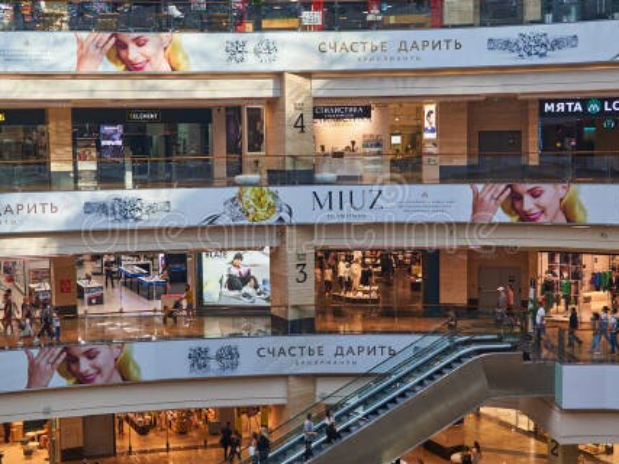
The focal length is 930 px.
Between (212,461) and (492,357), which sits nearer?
(492,357)

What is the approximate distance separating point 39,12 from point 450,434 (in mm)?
17498

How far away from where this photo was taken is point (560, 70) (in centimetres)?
2646

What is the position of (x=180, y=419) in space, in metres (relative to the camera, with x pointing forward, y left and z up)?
(31.02, 4.28, -6.22)

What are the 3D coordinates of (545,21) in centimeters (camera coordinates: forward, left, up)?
(2591, -658, 588)

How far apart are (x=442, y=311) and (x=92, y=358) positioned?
986cm

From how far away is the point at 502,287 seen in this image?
95.1 feet

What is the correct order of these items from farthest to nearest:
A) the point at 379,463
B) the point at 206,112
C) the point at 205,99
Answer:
the point at 206,112
the point at 205,99
the point at 379,463

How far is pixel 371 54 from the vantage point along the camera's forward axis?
1057 inches

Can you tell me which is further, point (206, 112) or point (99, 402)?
point (206, 112)

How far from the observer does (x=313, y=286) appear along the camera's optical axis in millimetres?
27591

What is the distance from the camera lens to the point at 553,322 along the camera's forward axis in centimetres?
2646

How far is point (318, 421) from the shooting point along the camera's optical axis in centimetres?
2440

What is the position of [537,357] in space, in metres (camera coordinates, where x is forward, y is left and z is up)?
(23.93, -5.81, -3.20)

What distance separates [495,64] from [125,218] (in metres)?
11.3

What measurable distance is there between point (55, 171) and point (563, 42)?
47.6ft

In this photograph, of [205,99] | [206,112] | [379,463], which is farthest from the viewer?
[206,112]

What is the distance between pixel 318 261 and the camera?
3124 centimetres

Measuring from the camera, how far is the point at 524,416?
31137 millimetres

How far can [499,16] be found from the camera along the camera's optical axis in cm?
2638

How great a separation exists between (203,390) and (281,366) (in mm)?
2322

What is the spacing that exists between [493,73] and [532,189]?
3740 millimetres
